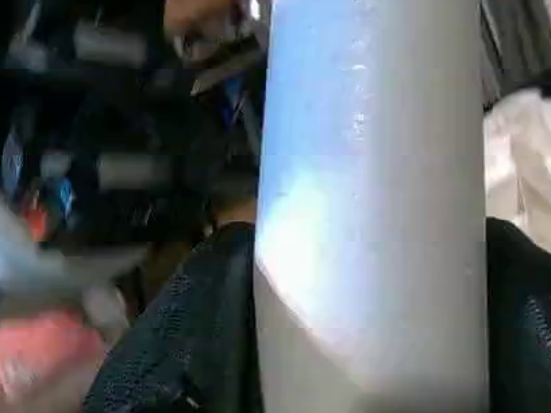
Q: Work out how far point (x=434, y=257) is from the camera's viewpoint.
[A] 77 millimeters
[B] 41 millimeters
[C] 142 millimeters
A: [A]
Q: If I'm looking through this camera, how far away is point (x=449, y=87)?
[A] 122 millimeters
[B] 82 millimeters
A: [B]
Q: Estimate depth: the leg at (x=374, y=185).
[A] 133 millimeters
[B] 225 millimeters
[C] 78 millimeters
A: [C]
Q: Calculate the distance from the leg at (x=374, y=185) to point (x=465, y=358).
[A] 14 millimeters
[B] 28 millimeters
A: [B]
Q: Depth of point (x=401, y=58) from the viewer?
[A] 81 millimeters
[B] 44 millimeters
A: [A]
Q: What's the depth to point (x=465, y=358)?
[A] 360 millimeters
[B] 165 millimeters
[C] 785 millimeters
[D] 76 millimeters
A: [D]
Q: Distance of point (x=322, y=78) from the lens?
[A] 187 millimeters
[B] 409 millimeters
[C] 85 millimeters
A: [C]
